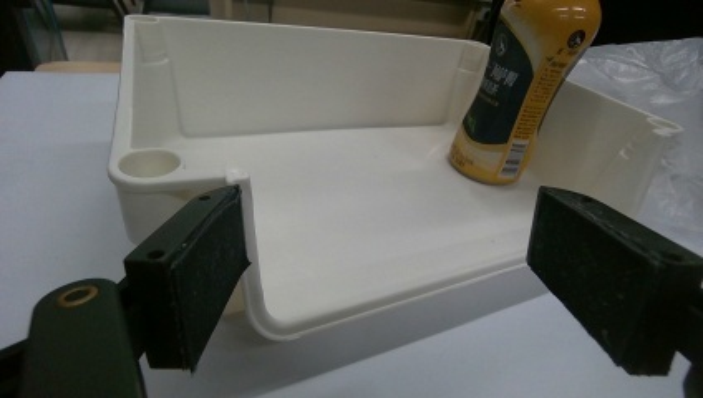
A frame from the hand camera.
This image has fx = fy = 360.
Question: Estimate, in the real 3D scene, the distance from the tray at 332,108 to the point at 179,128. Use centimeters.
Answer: Just about 12.1 centimeters.

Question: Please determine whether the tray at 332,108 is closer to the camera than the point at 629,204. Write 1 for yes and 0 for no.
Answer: 0

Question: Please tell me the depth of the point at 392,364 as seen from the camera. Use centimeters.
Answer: Depth: 15.2 centimeters.

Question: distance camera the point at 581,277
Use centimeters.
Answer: The camera is 8.1 centimeters from the point at 581,277.

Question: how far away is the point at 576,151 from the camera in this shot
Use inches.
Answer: Depth: 10.5 inches.

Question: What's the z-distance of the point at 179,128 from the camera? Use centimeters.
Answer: It's about 26.2 centimeters away.

